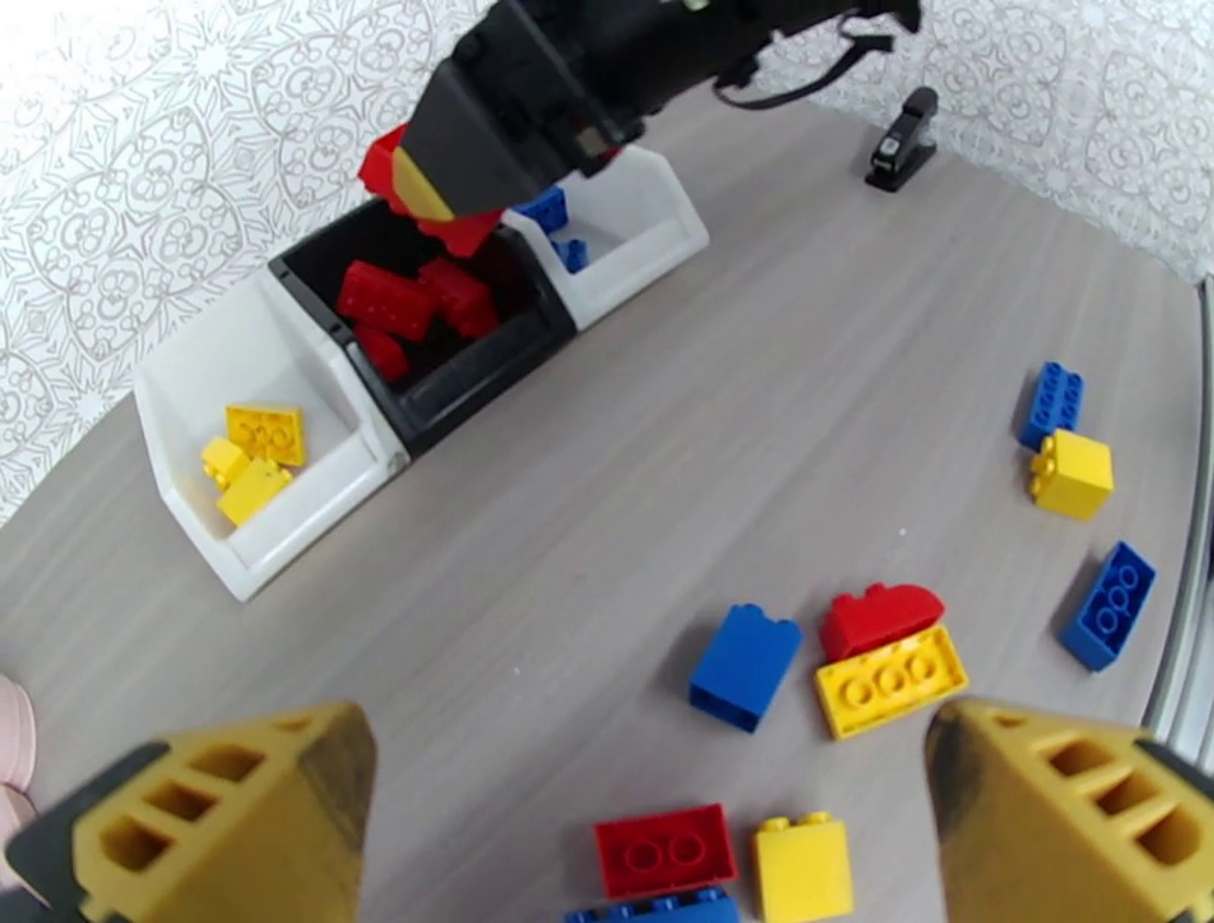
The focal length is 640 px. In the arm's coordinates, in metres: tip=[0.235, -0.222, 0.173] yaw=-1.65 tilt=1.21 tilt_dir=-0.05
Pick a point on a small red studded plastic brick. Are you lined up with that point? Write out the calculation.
Small red studded plastic brick: at (663, 853)
Where the gripper would land if lowered straight down: (667, 834)
Gap right in the picture ≈ -0.001 m
Gap up in the picture ≈ -0.008 m
Picture right, in the arm's axes = (cos(yaw), sin(yaw)) = (cos(-1.65), sin(-1.65)) = (-0.079, -0.997)
Picture up, in the arm's axes = (-sin(yaw), cos(yaw)) = (0.997, -0.079)
Move = gap right · picture right + gap up · picture up = -0.001 · (-0.079, -0.997) + (-0.008) · (0.997, -0.079) = (-0.008, 0.002) m
Goal = tip + move = (0.235, -0.222) + (-0.008, 0.002) = (0.227, -0.220) m
Distance to move = √((-0.008)² + 0.002²) = 0.008 m
Lined up (within 0.02 m)? 0.008 < 0.02, so yes
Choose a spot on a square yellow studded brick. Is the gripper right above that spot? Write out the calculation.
Square yellow studded brick: at (1072, 466)
Where the gripper would land if lowered straight down: (667, 834)
Gap right in the picture ≈ 0.220 m
Gap up in the picture ≈ 0.147 m
Picture right, in the arm's axes = (cos(yaw), sin(yaw)) = (cos(-1.65), sin(-1.65)) = (-0.079, -0.997)
Picture up, in the arm's axes = (-sin(yaw), cos(yaw)) = (0.997, -0.079)
Move = gap right · picture right + gap up · picture up = 0.220 · (-0.079, -0.997) + 0.147 · (0.997, -0.079) = (0.129, -0.231) m
Goal = tip + move = (0.235, -0.222) + (0.129, -0.231) = (0.364, -0.453) m
Distance to move = √(0.129² + (-0.231)²) = 0.265 m
Lined up (within 0.02 m)? 0.265 ≥ 0.02, so no
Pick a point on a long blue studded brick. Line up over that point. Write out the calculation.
Long blue studded brick: at (1059, 389)
Where the gripper would land if lowered straight down: (667, 834)
Gap right in the picture ≈ 0.251 m
Gap up in the picture ≈ 0.214 m
Picture right, in the arm's axes = (cos(yaw), sin(yaw)) = (cos(-1.65), sin(-1.65)) = (-0.079, -0.997)
Picture up, in the arm's axes = (-sin(yaw), cos(yaw)) = (0.997, -0.079)
Move = gap right · picture right + gap up · picture up = 0.251 · (-0.079, -0.997) + 0.214 · (0.997, -0.079) = (0.194, -0.267) m
Goal = tip + move = (0.235, -0.222) + (0.194, -0.267) = (0.429, -0.489) m
Distance to move = √(0.194² + (-0.267)²) = 0.330 m
Lined up before moving (within 0.02 m)? 0.330 ≥ 0.02, so no
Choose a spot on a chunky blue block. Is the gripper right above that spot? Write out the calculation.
Chunky blue block: at (1097, 632)
Where the gripper would land if lowered straight down: (667, 834)
Gap right in the picture ≈ 0.210 m
Gap up in the picture ≈ 0.059 m
Picture right, in the arm's axes = (cos(yaw), sin(yaw)) = (cos(-1.65), sin(-1.65)) = (-0.079, -0.997)
Picture up, in the arm's axes = (-sin(yaw), cos(yaw)) = (0.997, -0.079)
Move = gap right · picture right + gap up · picture up = 0.210 · (-0.079, -0.997) + 0.059 · (0.997, -0.079) = (0.042, -0.214) m
Goal = tip + move = (0.235, -0.222) + (0.042, -0.214) = (0.277, -0.436) m
Distance to move = √(0.042² + (-0.214)²) = 0.218 m
Lined up (within 0.02 m)? 0.218 ≥ 0.02, so no
